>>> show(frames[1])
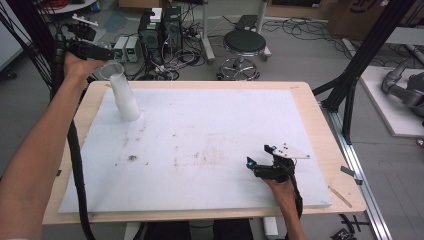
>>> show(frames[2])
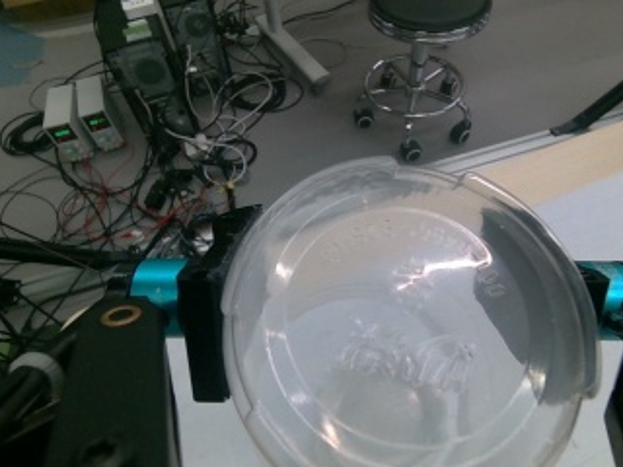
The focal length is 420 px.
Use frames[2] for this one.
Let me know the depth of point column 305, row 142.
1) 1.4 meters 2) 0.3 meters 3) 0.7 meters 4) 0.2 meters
1
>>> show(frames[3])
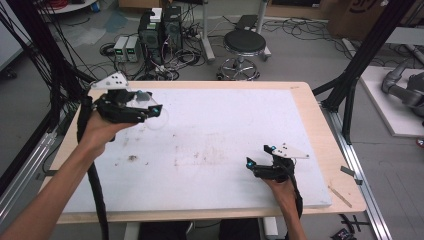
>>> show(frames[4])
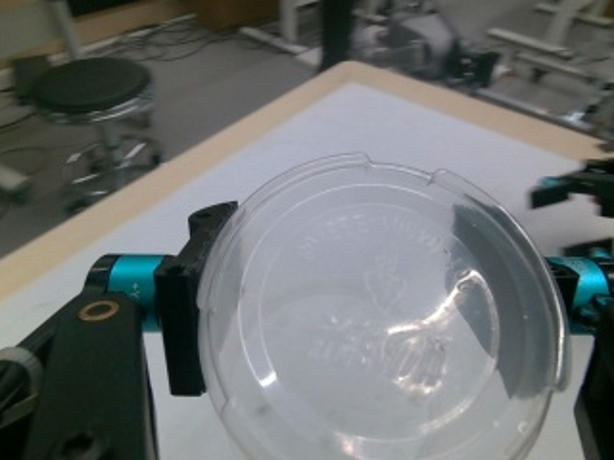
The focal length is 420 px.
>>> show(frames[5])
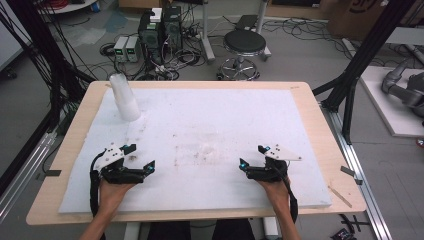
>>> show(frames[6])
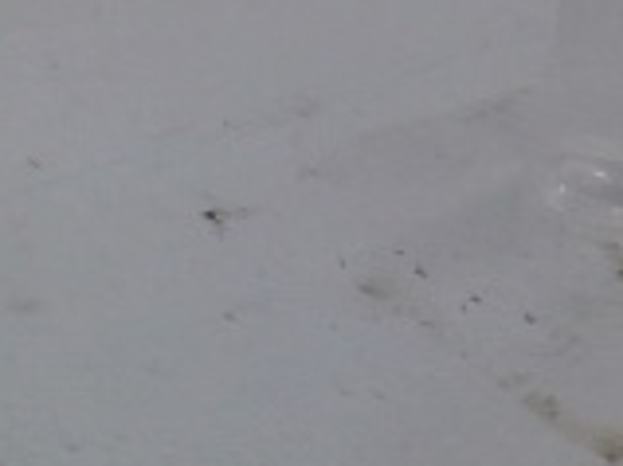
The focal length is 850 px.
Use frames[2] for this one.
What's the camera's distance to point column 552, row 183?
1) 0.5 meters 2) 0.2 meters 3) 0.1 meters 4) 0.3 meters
1
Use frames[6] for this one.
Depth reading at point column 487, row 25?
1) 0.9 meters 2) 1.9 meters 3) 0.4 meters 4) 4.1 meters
3
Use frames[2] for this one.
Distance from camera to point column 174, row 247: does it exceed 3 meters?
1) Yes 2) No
2
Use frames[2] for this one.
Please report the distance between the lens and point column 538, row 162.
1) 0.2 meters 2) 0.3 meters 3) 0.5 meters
3
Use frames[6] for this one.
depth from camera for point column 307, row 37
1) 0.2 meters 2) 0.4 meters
2
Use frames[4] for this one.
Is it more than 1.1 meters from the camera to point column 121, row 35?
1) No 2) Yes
2
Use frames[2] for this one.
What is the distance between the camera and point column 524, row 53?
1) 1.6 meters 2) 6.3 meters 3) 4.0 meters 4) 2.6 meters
1
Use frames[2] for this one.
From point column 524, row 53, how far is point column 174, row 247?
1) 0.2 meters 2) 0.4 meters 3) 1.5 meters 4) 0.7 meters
3
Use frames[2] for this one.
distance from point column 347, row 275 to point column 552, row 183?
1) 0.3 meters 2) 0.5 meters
2
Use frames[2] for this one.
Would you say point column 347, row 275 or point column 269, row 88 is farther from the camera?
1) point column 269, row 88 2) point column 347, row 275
1
